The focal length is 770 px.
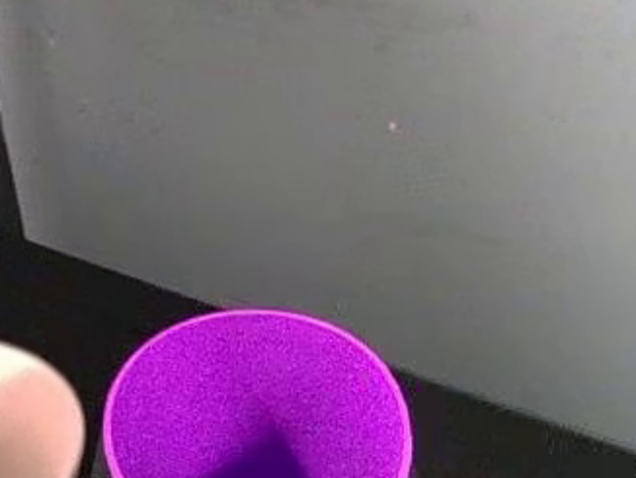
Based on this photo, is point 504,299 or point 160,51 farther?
point 160,51

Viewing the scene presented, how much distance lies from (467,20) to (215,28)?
24.7 centimetres

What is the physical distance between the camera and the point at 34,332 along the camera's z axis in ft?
1.44

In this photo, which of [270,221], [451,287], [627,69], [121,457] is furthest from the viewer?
[270,221]

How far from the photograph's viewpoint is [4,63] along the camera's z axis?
2.912ft

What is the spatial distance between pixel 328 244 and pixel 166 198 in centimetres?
19.9

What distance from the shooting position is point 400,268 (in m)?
0.76

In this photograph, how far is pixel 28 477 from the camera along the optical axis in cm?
28.5

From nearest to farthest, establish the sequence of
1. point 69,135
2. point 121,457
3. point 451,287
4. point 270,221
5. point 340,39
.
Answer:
point 121,457
point 340,39
point 451,287
point 270,221
point 69,135

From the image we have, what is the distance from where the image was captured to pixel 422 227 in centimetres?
73.5

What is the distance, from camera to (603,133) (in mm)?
640

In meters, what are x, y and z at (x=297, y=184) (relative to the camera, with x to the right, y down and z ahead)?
(-0.022, -0.055, 0.775)

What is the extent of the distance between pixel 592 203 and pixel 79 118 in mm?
551

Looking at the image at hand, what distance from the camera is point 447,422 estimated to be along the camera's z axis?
0.40 metres

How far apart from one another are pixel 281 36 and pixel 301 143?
10.6 centimetres

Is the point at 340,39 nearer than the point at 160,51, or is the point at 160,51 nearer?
the point at 340,39

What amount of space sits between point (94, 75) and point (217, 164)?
0.18m

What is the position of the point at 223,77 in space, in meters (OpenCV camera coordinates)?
(-0.095, -0.164, 0.764)

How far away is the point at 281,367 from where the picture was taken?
6.29 inches

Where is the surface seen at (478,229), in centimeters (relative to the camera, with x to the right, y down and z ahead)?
(14.0, -1.0, 71.3)

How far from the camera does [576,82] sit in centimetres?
63.3

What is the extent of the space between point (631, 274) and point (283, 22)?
36.8 centimetres

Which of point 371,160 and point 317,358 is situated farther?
point 371,160
